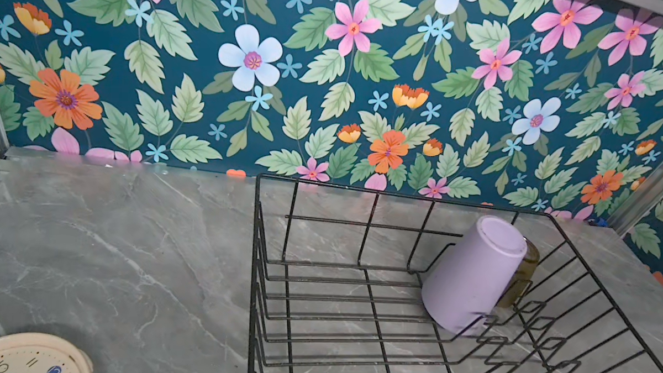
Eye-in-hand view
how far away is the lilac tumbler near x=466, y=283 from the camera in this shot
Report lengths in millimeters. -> The depth is 433 millimeters.
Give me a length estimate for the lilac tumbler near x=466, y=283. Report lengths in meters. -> Around 0.146 meters long.
